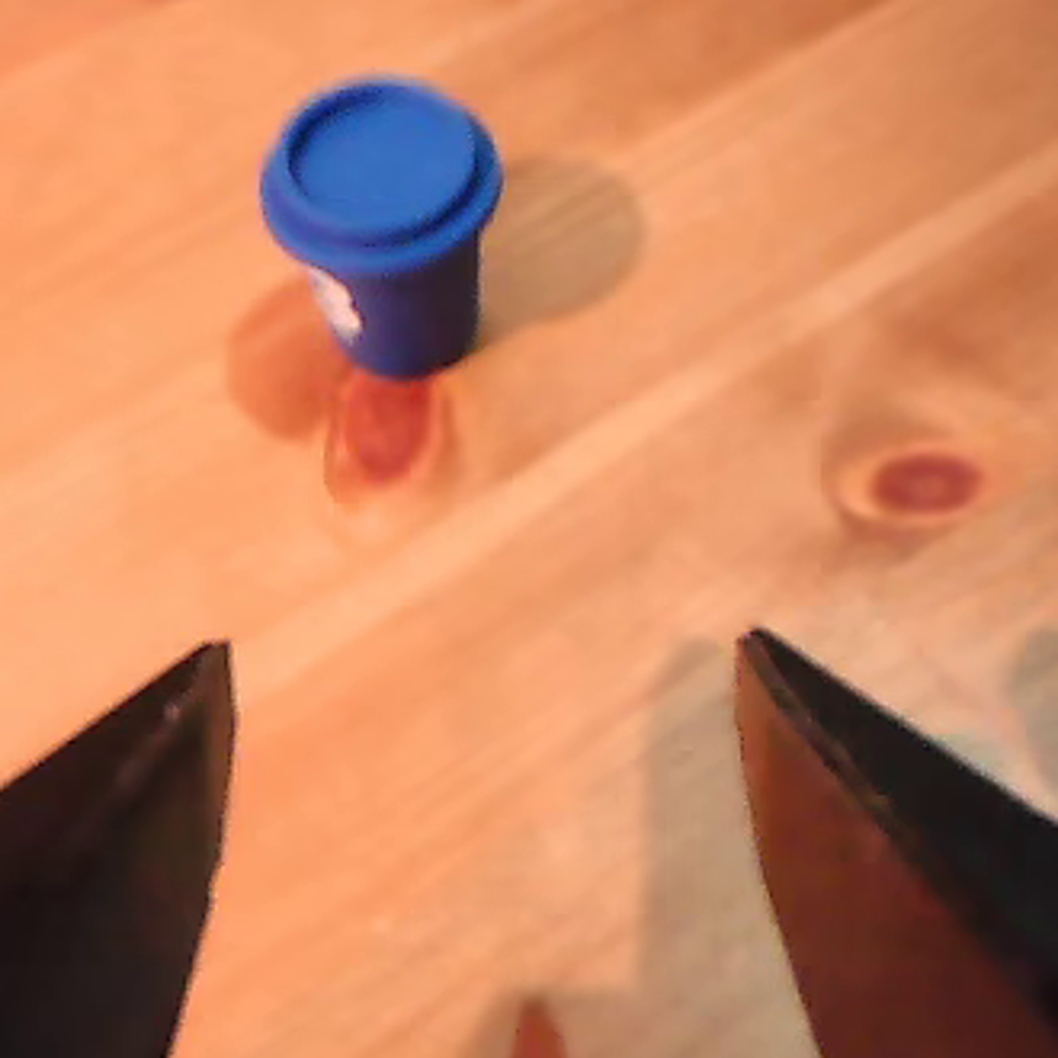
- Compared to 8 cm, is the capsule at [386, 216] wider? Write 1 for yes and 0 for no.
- 0
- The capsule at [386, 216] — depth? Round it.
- Looks like 0.21 m.
